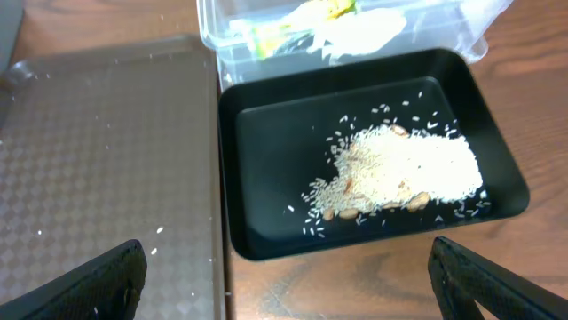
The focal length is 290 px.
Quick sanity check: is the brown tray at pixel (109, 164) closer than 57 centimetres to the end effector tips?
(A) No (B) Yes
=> (B) Yes
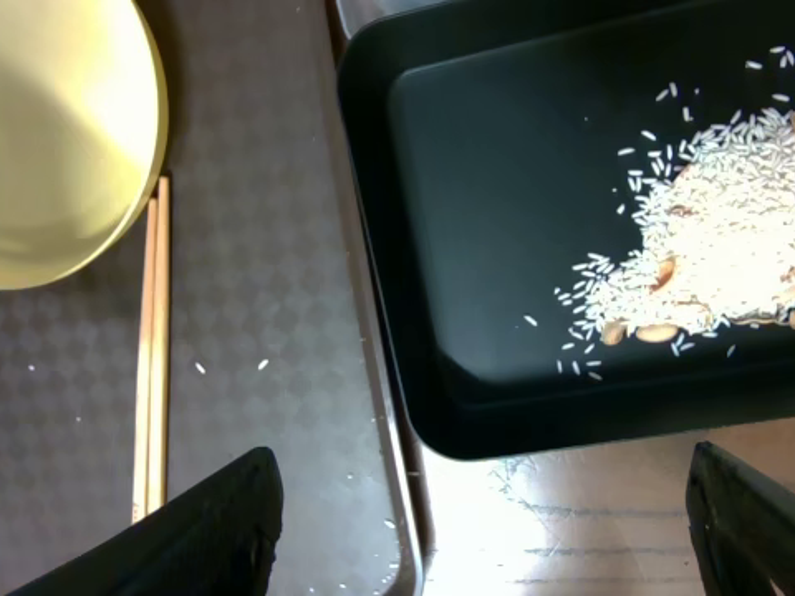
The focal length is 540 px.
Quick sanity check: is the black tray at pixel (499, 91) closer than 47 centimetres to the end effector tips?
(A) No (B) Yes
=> (B) Yes
